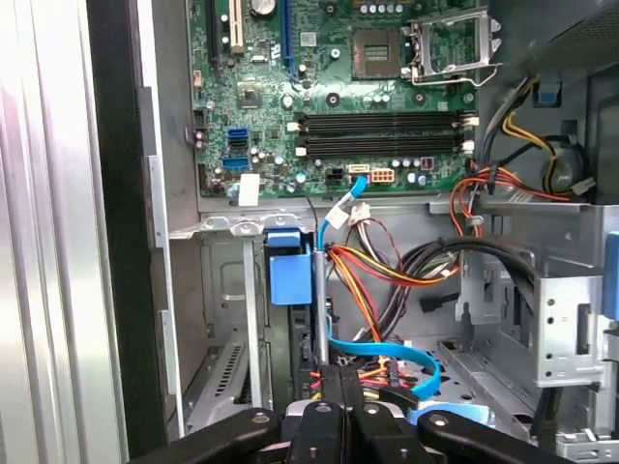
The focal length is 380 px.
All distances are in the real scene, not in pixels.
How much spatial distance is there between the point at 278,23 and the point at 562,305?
0.294m

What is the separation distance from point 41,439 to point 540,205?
48.5cm

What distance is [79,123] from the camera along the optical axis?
0.345m

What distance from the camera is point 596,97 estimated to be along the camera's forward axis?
13.10 inches

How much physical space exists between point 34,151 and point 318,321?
315 millimetres

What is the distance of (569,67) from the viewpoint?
0.299m

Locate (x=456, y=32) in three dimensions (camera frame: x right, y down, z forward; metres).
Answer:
(0.125, -0.174, 0.322)

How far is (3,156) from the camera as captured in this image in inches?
13.53

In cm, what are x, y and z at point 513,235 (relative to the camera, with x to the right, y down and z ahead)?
(15.0, -0.1, 28.0)

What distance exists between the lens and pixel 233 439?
0.094m

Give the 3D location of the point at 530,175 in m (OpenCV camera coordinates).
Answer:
(0.202, -0.056, 0.346)

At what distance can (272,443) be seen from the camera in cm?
10.1

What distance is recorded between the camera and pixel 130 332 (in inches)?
7.24

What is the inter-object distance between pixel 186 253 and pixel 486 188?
0.254m

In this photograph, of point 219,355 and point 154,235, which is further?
point 219,355

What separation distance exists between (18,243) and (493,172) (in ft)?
1.391

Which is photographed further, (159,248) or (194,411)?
(194,411)

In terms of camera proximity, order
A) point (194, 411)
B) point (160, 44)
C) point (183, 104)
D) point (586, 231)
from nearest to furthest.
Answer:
point (586, 231), point (194, 411), point (160, 44), point (183, 104)

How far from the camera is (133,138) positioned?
0.175 meters

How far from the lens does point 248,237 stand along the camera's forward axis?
7.85 inches

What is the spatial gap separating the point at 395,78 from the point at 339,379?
26.9cm

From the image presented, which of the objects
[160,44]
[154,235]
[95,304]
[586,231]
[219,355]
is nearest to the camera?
[154,235]
